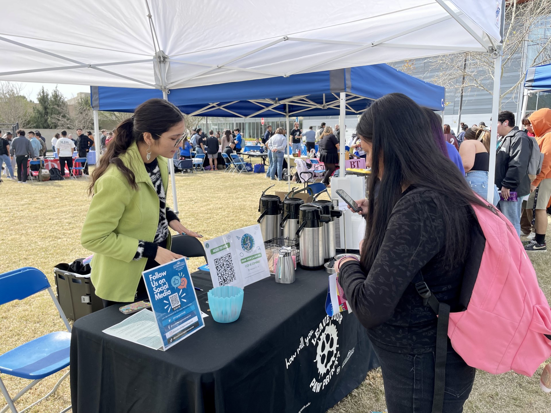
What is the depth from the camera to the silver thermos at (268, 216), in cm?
218.8
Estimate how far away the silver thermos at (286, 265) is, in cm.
176.3
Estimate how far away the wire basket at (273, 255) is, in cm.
198.4
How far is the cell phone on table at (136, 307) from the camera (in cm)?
150.9
